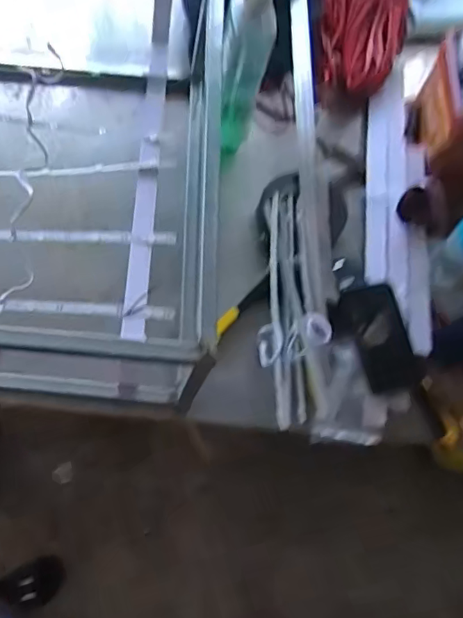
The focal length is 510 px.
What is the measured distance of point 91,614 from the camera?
114.1 cm

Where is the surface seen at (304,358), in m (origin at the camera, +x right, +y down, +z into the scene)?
(0.089, 0.077, 0.733)

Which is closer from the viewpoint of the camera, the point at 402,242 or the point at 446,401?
the point at 446,401

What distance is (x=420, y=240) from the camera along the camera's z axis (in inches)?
34.36

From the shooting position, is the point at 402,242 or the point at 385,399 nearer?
the point at 385,399

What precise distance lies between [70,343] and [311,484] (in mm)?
920

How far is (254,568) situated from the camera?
1216 millimetres

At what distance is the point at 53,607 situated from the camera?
3.690 feet

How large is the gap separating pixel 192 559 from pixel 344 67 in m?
1.114

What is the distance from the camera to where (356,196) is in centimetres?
92.3

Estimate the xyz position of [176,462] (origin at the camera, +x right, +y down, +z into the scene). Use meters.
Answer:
(-0.154, 0.418, 1.303)

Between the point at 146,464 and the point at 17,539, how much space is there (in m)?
0.387

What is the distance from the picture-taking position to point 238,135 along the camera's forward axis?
0.906 meters

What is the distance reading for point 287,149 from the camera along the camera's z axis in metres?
1.050

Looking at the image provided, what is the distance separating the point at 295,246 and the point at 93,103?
0.443 meters

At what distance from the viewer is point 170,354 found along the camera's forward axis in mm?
539

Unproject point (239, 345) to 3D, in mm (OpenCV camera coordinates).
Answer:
(2, 65, 784)

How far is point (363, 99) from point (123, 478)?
1.011m

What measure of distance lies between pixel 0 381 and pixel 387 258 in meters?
0.611

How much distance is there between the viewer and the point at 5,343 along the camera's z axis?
1.653 feet

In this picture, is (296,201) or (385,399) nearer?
(385,399)
